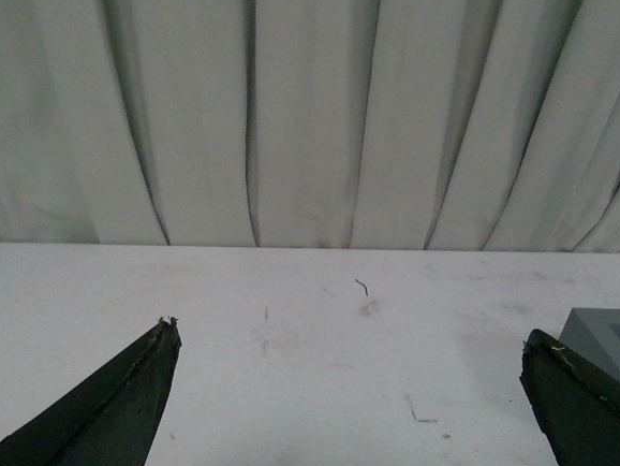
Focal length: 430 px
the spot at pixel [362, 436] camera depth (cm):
36.6
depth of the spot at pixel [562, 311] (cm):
51.9
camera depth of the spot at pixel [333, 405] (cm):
39.2
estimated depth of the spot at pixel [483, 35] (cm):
45.7
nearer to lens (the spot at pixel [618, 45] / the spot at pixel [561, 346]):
spot at pixel [561, 346]
